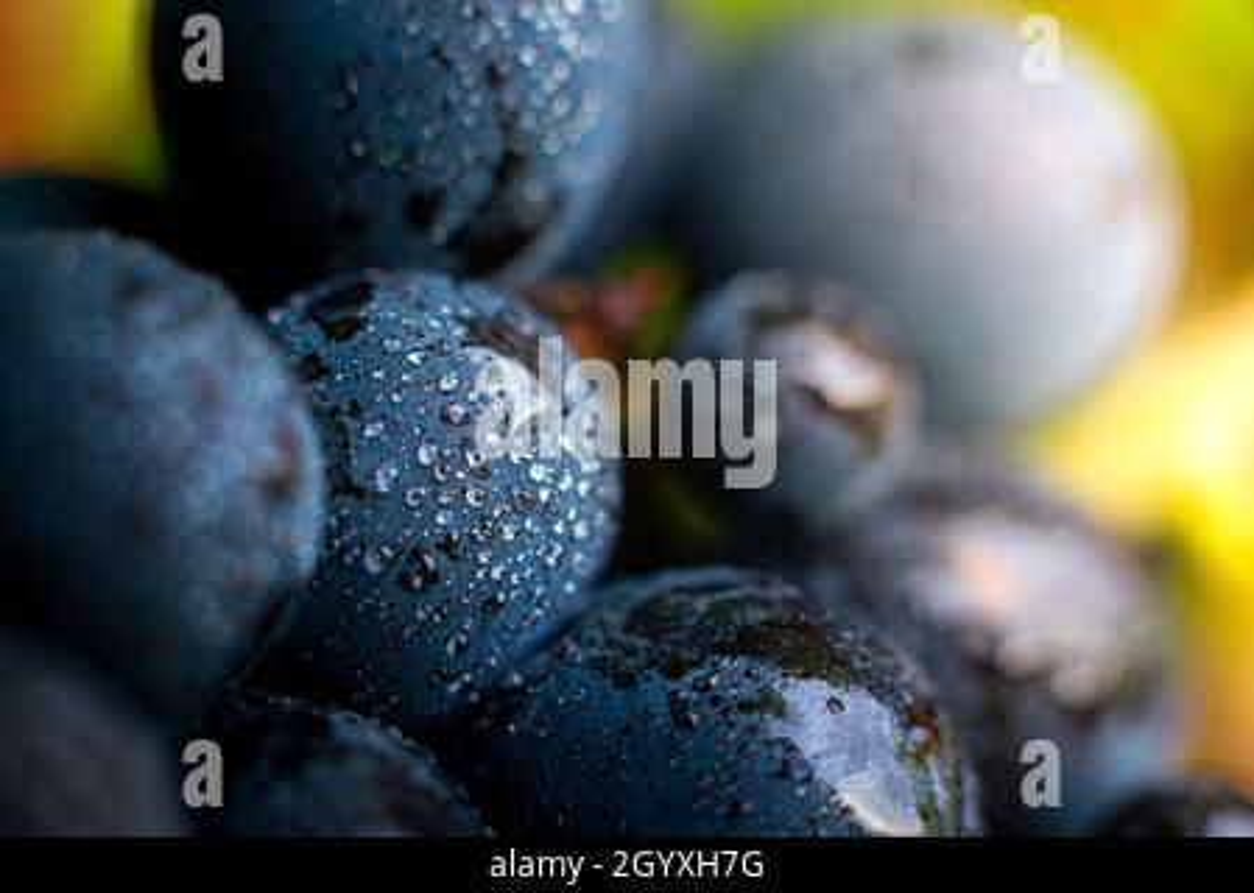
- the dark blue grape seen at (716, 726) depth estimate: 0.07 m
